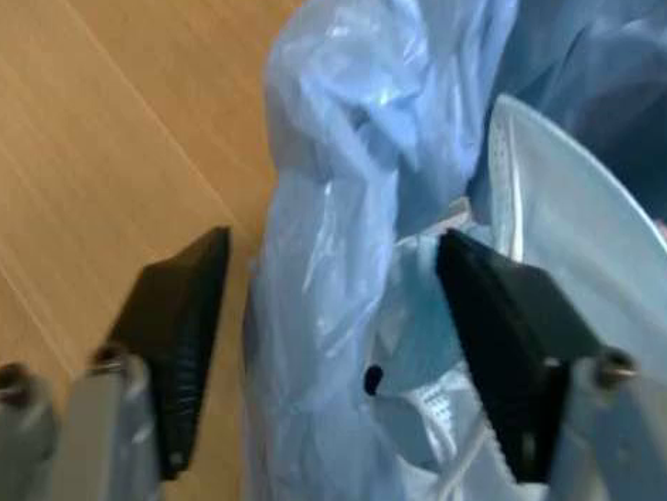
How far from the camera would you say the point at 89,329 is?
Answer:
12.8 inches
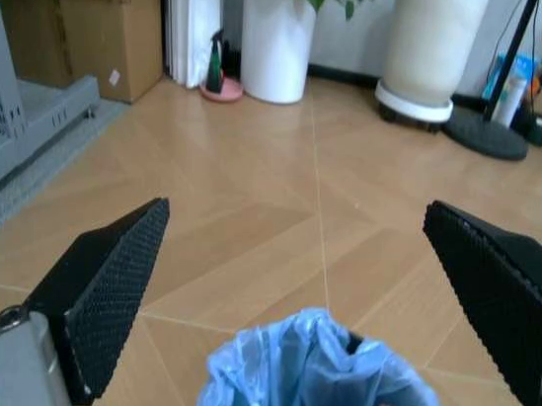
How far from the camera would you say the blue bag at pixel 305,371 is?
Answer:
15.4 inches
